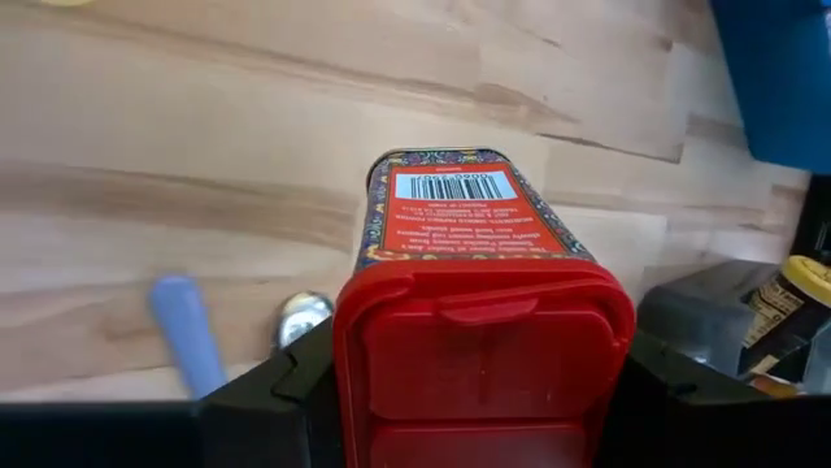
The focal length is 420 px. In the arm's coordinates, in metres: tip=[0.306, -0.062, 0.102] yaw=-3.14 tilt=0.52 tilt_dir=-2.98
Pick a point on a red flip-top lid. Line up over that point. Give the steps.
Red flip-top lid: at (483, 342)
Where the gripper would land: (321, 221)
Error right in the image ≈ -0.022 m (as if seen from straight overhead; perspective puts the point's pixel right of the landing spot)
Error up in the image ≈ 0.015 m (as if seen from straight overhead; perspective puts the point's pixel below the landing spot)
Image right, in the arm's axes = (cos(yaw), sin(yaw)) = (cos(-3.14), sin(-3.14)) = (-1.000, -0.002)
Image up, in the arm's axes = (-sin(yaw), cos(yaw)) = (0.002, -1.000)
Move = error right × image right + error up × image up = -0.022 × (-1.000, -0.002) + 0.015 × (0.002, -1.000) = (0.022, -0.015) m
Target = tip + move = (0.306, -0.062) + (0.022, -0.015) = (0.328, -0.077) m
Distance to move = √(0.022² + (-0.015)²) = 0.027 m
Lined up to begin with (within 0.02 m)? 0.027 ≥ 0.02, so no
